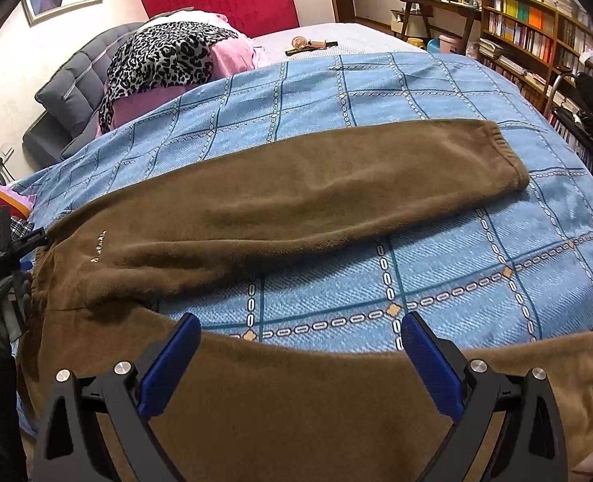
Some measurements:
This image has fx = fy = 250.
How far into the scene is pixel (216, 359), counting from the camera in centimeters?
19.0
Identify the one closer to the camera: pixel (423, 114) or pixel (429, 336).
pixel (429, 336)
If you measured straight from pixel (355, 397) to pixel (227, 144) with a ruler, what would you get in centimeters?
39.9
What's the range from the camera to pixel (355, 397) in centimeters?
15.1
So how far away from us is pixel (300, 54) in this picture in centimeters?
109.6
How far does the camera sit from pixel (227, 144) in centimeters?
38.7
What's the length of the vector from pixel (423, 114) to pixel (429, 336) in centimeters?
38.5
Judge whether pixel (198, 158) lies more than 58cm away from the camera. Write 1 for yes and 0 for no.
0
